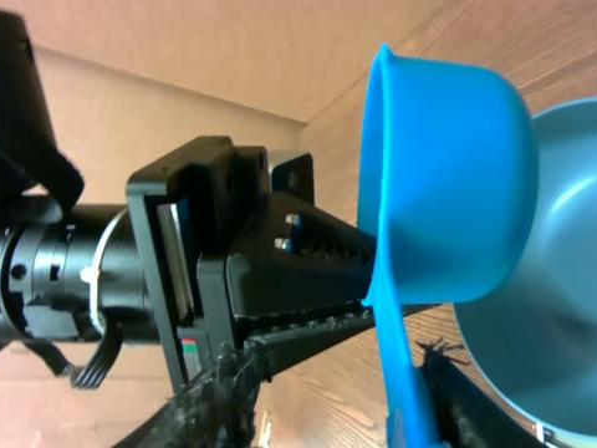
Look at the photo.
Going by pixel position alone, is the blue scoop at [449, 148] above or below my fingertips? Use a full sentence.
The blue scoop at [449, 148] appears above the fingertips in the photo.
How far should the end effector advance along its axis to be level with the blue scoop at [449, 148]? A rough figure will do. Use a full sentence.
To be level with the blue scoop at [449, 148], the gripper must still advance 3 centimetres.
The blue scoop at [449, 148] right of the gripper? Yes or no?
Yes.
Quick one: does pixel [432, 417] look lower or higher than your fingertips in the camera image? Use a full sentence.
In the camera image, pixel [432, 417] appears lower than the fingertips.
